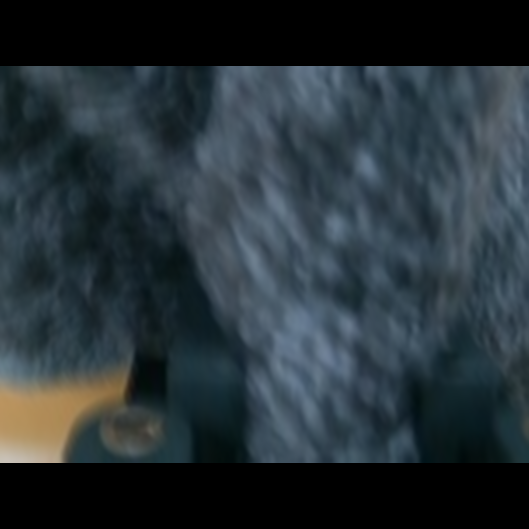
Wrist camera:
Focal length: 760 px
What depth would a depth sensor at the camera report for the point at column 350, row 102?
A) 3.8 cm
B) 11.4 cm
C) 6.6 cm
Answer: C
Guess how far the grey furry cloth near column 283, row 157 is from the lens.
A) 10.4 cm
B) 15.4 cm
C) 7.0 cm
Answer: C
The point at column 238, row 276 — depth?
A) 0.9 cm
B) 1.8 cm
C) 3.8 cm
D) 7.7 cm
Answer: D
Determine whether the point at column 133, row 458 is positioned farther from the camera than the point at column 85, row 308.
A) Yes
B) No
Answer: B
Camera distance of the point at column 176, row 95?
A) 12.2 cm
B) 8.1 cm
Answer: B
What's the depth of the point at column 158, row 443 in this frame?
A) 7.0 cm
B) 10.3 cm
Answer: A
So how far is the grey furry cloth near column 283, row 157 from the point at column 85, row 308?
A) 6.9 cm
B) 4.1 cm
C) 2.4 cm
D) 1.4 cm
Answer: B
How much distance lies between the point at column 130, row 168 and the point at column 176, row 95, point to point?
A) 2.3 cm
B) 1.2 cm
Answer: B
